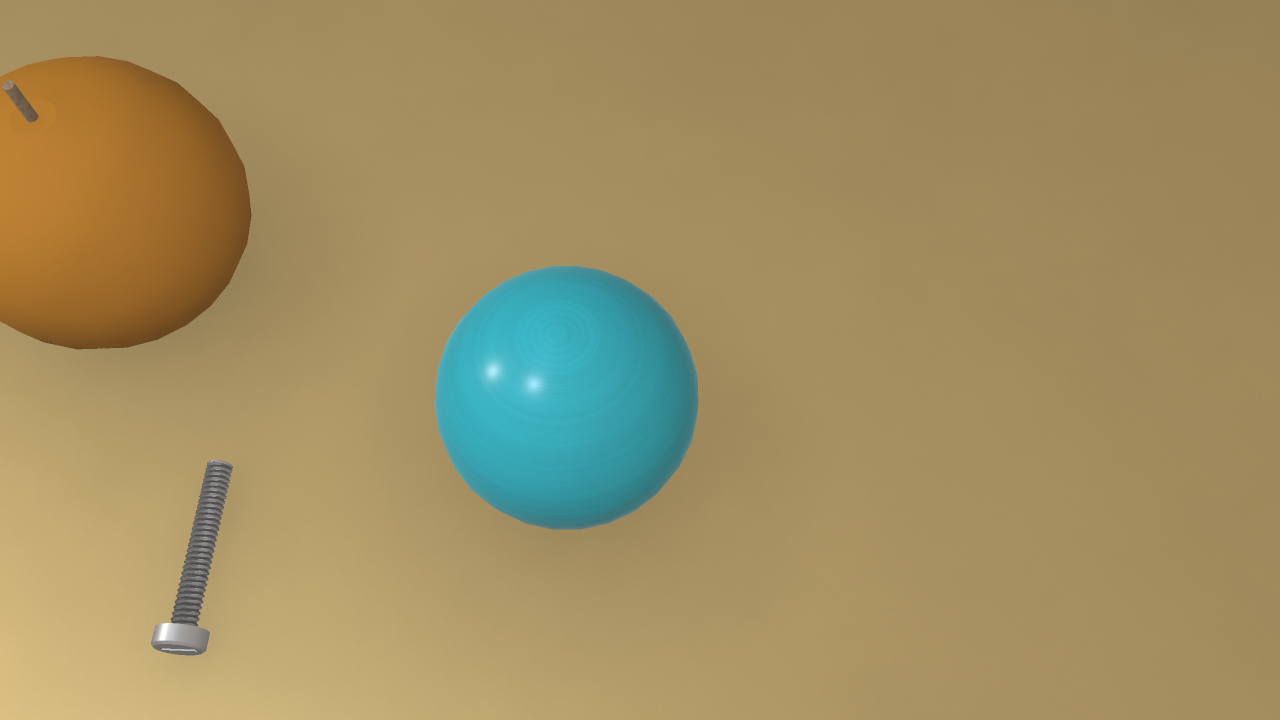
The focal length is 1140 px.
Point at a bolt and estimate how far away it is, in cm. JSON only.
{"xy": [196, 568], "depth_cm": 25.2}
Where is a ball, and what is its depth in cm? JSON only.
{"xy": [566, 397], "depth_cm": 21.9}
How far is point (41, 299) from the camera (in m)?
0.24
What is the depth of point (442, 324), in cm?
28.9
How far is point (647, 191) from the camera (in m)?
0.31
